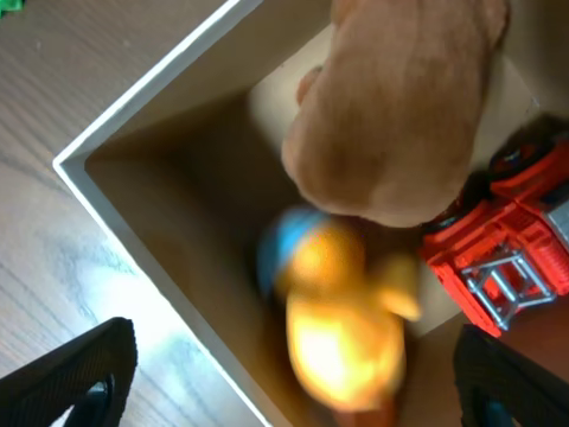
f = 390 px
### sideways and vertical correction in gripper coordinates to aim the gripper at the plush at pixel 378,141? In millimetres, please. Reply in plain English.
To line the gripper up with the plush at pixel 378,141 in its own frame, it should move 33 millimetres right and 35 millimetres up.

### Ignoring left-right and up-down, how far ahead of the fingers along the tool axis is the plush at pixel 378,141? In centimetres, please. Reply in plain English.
The plush at pixel 378,141 lies ahead of the gripper tips, along the gripper axis, by 7.2 centimetres.

